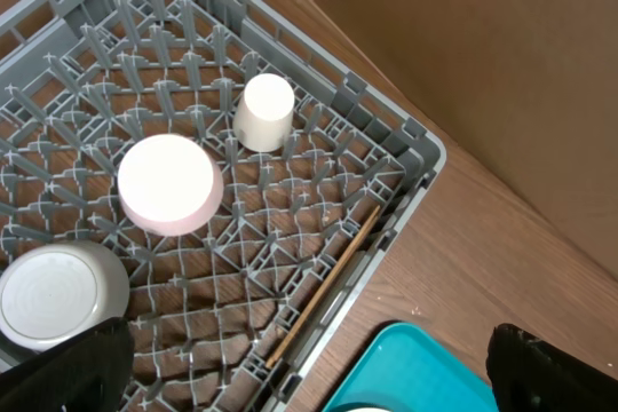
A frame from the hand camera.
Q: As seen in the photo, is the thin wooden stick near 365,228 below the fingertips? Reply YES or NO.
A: NO.
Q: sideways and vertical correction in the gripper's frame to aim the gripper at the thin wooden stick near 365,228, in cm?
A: In the gripper's own frame, pointing the fingers straight at the thin wooden stick near 365,228 calls for a shift of 7.3 centimeters right and 17.7 centimeters down.
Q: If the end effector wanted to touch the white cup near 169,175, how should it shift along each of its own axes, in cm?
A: In the end effector's own frame, reaching the white cup near 169,175 takes a move of 15.3 centimeters left, 7.4 centimeters down and 30.4 centimeters forward.
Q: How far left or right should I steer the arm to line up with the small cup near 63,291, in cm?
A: The arm's lateral step to align the jaws with the small cup near 63,291 is 23.7 centimeters left.
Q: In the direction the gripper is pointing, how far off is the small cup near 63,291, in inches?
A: Depth-wise, along the approach, the small cup near 63,291 lies in front of the fingers by 8.2 inches.
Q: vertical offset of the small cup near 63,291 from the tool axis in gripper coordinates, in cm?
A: The up/down move of the end effector in its own frame that lines it up with the small cup near 63,291 is 15.5 centimeters down.
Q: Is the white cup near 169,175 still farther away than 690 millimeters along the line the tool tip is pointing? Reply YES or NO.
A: NO
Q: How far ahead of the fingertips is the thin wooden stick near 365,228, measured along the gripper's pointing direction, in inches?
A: The approach depth from the fingertips to the thin wooden stick near 365,228 is about 14.7 inches.
